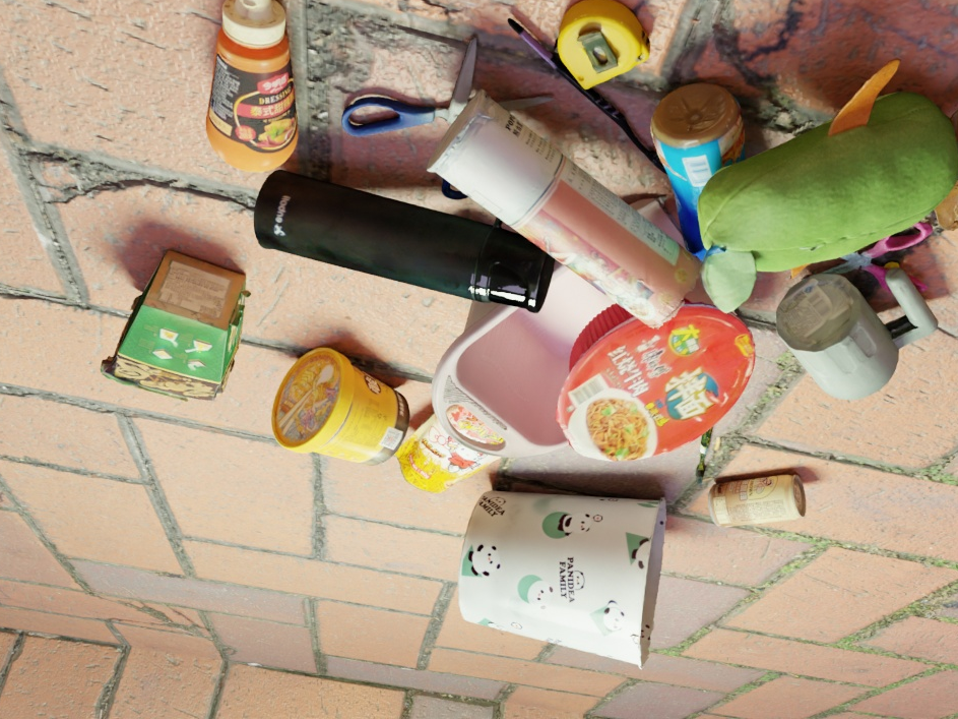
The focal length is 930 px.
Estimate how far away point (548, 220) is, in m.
0.673
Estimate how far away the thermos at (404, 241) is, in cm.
77.7
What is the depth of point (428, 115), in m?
0.718
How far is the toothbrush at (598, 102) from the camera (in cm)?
68.7
